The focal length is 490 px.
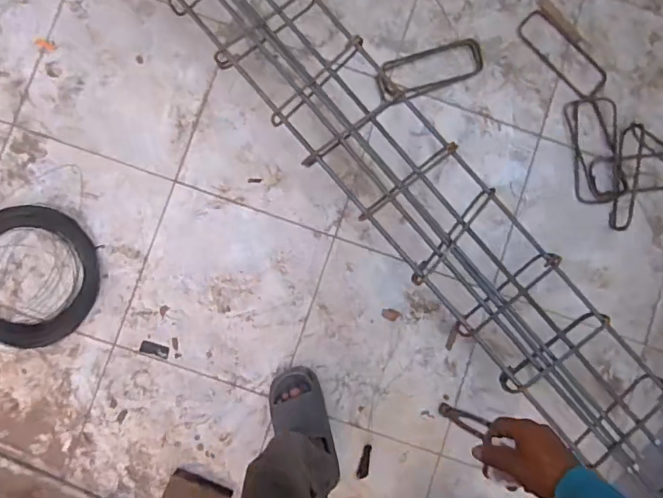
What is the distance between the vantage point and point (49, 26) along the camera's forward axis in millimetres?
1131

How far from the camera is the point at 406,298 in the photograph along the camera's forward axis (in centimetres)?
118.8

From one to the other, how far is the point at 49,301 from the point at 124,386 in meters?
0.26

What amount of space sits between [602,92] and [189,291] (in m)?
1.13

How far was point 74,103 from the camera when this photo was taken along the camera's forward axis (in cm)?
113.1

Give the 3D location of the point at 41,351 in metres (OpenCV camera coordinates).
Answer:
(-0.658, 0.227, 1.142)

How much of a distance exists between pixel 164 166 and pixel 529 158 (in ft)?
2.91

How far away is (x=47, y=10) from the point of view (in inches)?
44.40

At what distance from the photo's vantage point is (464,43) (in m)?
1.18

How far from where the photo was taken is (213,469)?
1.17m

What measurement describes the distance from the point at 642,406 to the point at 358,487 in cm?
69.0

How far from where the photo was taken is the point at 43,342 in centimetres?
113.9

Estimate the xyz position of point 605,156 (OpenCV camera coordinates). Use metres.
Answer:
(0.674, -0.232, 1.189)

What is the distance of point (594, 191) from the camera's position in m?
1.19

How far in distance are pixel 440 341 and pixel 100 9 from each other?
44.79 inches

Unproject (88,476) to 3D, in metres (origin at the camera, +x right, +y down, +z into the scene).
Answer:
(-0.549, 0.507, 1.163)

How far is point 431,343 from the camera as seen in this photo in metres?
1.20

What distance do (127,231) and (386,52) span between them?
29.74 inches
